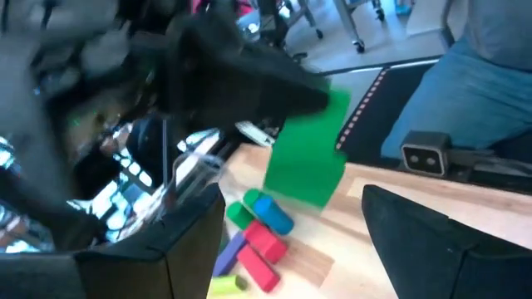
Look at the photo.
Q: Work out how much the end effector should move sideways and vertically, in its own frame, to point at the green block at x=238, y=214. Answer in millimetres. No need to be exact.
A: 53 mm left, then 159 mm down
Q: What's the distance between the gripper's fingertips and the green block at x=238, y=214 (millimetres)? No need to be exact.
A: approx. 287 mm
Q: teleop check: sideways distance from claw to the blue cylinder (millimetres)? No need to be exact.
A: 11 mm left
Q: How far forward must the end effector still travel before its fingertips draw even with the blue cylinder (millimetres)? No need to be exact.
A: approx. 215 mm
